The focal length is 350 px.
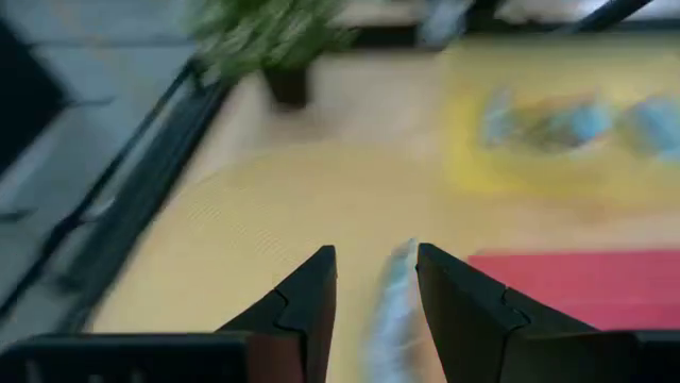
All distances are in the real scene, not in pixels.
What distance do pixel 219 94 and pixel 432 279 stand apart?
48.5 cm

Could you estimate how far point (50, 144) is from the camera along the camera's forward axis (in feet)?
5.682

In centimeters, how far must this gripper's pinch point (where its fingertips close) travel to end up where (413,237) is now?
22.3

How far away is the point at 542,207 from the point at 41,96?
2296 millimetres

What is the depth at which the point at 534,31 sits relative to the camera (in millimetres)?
526

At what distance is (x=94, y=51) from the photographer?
2.357m

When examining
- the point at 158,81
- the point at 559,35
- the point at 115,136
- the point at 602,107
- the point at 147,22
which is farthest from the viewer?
the point at 147,22

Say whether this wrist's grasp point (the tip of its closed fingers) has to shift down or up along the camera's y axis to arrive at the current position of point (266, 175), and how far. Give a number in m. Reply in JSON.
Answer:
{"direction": "up", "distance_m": 0.042}

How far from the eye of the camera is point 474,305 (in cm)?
7.0

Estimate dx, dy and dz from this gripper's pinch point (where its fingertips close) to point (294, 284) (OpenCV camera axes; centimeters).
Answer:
(-2.1, 0.1, -3.3)

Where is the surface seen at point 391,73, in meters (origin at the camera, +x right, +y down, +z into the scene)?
(0.072, -0.180, 0.509)

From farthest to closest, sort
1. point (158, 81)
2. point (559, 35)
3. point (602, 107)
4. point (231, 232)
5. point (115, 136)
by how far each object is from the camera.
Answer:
point (158, 81) > point (115, 136) > point (559, 35) > point (602, 107) > point (231, 232)

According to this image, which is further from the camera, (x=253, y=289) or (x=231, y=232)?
(x=231, y=232)

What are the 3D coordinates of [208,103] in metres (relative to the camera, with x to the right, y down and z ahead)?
(-0.190, -0.129, 0.484)

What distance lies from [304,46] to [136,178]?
0.244 metres

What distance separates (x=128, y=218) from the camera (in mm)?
357

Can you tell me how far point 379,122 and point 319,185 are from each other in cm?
12.7

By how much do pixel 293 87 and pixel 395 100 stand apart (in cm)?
13.8

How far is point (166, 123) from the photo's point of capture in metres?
0.462

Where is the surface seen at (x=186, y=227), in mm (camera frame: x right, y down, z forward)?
(-161, 33, 352)

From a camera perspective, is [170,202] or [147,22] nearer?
[170,202]

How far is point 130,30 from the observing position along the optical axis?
252.9 centimetres

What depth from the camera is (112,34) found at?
251.1cm

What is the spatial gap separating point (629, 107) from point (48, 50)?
3293mm

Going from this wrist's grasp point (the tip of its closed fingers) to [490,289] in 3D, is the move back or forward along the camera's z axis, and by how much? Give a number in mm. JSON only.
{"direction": "back", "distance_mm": 36}

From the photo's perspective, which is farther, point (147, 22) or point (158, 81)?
point (147, 22)

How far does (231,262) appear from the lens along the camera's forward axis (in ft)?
1.055
